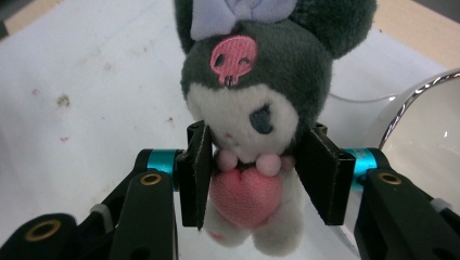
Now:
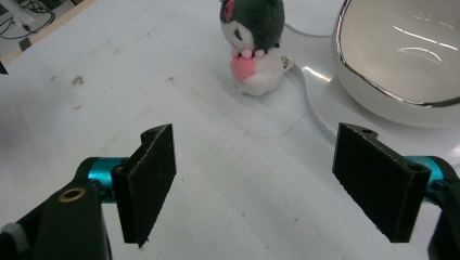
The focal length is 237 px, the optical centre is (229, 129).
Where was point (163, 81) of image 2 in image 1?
[161, 122]
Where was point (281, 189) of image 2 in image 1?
out of view
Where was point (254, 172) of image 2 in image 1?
out of view
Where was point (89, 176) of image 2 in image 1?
on the gripper
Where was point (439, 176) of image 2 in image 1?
on the gripper
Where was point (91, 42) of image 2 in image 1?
[79, 48]
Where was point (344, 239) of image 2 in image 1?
out of view
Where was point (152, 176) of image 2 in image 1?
on the gripper
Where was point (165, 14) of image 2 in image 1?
[166, 23]
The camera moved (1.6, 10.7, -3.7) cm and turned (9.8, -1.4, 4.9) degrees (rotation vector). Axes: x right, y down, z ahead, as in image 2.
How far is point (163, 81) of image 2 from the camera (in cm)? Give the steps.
Same point in image 1: (161, 122)
Lens distortion: small
With the camera's turn undone = (161, 122) rotated by (-9.8, 1.4, -4.9) degrees = (168, 168)
Parallax in y = 168 - 81 = 87 px
Pixels from centre = 168 - 129 = 39 px
Depth = (focal length · move down - pixels from centre · move ahead) / parallax = (237 · 10.7 - 39 · (-3.7)) / 87 = (2535.9 - (-144.3)) / 87 = 2680.2 / 87 = 30.8 cm
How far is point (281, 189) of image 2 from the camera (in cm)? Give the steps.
Same point in image 1: out of view, so can't triangulate
Depth ≈ 20.8 cm
